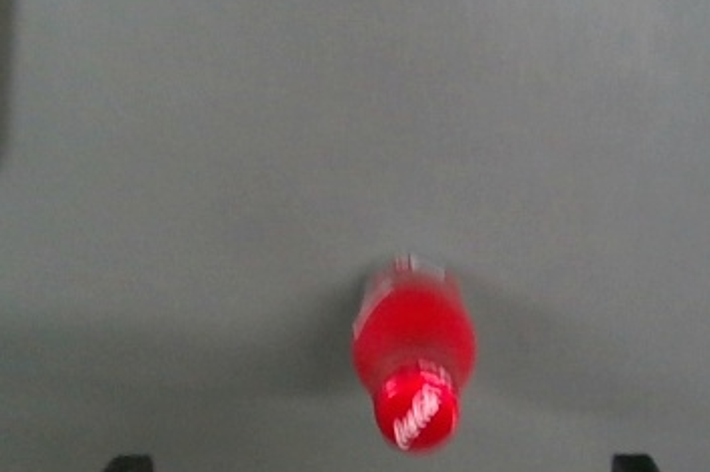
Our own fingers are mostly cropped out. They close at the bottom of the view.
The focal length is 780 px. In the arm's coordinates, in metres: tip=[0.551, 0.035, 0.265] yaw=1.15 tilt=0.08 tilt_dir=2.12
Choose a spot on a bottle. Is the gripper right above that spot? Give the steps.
Bottle: pixel (411, 332)
Going straight down, the gripper lands at: (384, 311)
Error right in the picture ≈ 0.010 m
Error up in the picture ≈ -0.004 m
Picture right, in the arm's axes = (cos(yaw), sin(yaw)) = (cos(1.15), sin(1.15)) = (0.408, 0.913)
Picture up, in the arm's axes = (-sin(yaw), cos(yaw)) = (-0.913, 0.408)
Move = error right * picture right + error up * picture up = 0.010 * (0.408, 0.913) + (-0.004) * (-0.913, 0.408) = (0.008, 0.007) m
Target = tip + move = (0.551, 0.035) + (0.008, 0.007) = (0.559, 0.042) m
Distance to move = sqrt(0.008^2 + 0.007^2) = 0.011 m
Lined up (within 0.02 m)? 0.011 < 0.02, so yes
